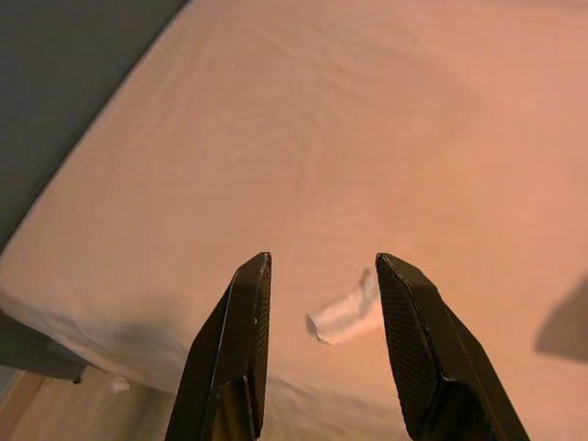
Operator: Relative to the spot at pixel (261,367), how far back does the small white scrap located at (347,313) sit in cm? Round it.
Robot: 32 cm.
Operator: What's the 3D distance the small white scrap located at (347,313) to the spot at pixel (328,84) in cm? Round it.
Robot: 41 cm.
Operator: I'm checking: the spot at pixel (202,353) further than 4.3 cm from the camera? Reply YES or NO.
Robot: YES.
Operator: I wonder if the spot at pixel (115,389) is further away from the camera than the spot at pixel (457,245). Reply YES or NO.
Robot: YES.
